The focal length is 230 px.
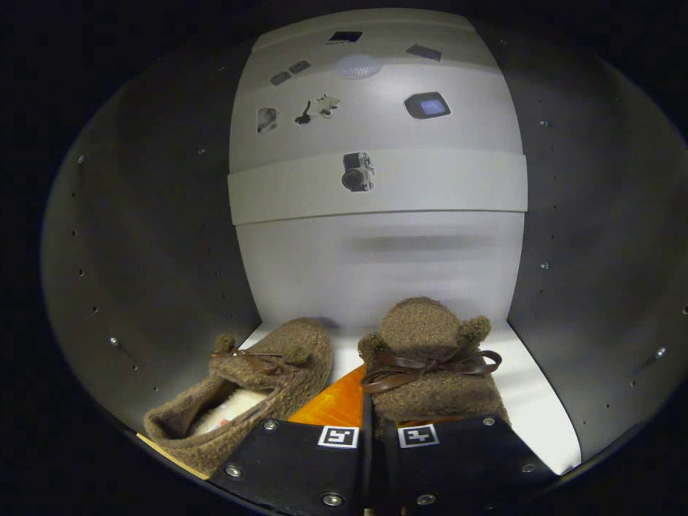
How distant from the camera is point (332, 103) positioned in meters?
0.21

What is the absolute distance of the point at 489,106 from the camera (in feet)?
0.56

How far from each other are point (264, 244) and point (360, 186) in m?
0.14

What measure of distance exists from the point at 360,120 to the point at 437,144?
0.09 metres

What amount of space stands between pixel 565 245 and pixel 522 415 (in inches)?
6.89

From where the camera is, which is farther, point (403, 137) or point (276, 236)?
point (276, 236)

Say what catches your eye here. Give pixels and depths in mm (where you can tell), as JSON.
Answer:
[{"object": "orange strip", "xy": [334, 405]}, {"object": "white shelf", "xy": [534, 401], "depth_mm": 115}, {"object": "shoe cabinet", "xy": [147, 236]}]

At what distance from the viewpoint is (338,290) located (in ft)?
0.91

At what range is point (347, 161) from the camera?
0.23 m

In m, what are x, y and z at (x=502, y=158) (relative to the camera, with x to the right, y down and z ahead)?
(0.161, -0.125, 0.184)

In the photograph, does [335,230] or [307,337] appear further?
[335,230]

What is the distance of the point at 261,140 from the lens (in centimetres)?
23.9

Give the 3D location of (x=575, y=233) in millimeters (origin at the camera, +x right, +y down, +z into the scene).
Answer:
(179, -26, 116)

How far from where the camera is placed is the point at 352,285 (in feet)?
0.89

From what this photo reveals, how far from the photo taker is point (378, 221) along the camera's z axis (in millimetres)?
239

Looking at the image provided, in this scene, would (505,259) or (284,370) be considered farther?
(505,259)

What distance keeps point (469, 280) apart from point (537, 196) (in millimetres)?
133

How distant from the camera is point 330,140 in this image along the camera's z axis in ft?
0.74
